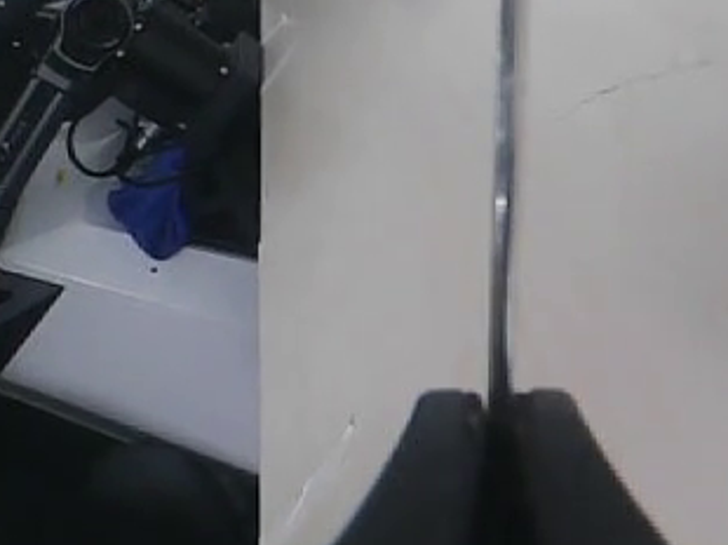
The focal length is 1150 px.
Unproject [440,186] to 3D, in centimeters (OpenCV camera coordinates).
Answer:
(3.9, -4.4, 59.7)

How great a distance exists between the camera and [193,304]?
1.305 metres

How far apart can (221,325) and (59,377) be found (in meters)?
0.214

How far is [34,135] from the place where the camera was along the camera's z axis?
1.100 metres

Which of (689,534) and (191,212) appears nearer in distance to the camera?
(689,534)

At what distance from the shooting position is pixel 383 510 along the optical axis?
9.3 centimetres

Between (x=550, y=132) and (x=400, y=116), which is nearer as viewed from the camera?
(x=550, y=132)

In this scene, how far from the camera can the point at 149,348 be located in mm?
1340

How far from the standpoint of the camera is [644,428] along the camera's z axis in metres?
0.368

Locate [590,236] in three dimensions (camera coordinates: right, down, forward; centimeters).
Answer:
(8.9, -1.4, 45.1)

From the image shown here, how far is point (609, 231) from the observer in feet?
1.442

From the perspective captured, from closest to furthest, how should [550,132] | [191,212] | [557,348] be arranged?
[557,348], [550,132], [191,212]

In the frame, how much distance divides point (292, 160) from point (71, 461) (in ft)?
2.428

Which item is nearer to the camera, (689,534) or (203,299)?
(689,534)

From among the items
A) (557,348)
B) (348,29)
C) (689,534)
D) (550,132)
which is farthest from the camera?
(348,29)

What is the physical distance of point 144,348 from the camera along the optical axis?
52.80 inches

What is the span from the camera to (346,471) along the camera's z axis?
52.9 cm

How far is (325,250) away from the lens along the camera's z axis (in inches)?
27.34

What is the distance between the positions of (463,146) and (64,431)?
96.2 centimetres

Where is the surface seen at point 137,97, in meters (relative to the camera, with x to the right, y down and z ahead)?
(-0.207, -0.161, 1.083)

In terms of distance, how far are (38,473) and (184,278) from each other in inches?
13.10

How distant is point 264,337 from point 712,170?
36.4 cm
